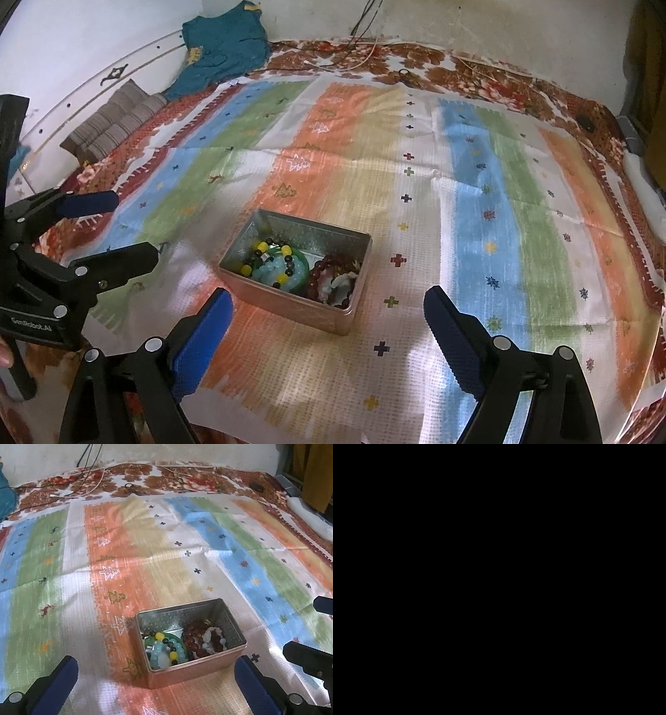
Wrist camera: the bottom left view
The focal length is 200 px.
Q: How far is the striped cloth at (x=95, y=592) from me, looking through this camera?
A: ~0.366 meters
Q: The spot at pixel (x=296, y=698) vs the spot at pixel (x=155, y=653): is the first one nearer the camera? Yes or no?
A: yes
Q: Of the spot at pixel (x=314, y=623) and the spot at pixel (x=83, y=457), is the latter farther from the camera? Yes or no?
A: yes
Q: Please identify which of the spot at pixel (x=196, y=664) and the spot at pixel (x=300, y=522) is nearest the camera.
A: the spot at pixel (x=196, y=664)
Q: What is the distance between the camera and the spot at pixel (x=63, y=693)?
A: ~0.078 meters
